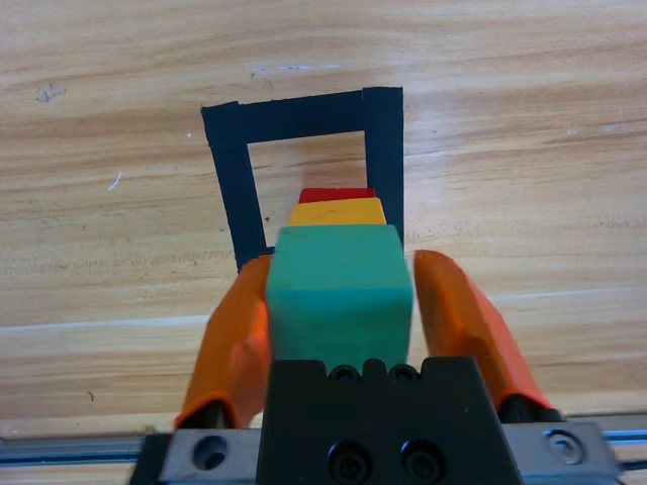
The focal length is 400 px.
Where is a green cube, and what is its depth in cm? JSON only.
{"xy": [339, 293], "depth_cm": 11.0}
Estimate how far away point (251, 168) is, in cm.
21.8
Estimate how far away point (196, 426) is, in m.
0.08
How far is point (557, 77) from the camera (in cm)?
19.2
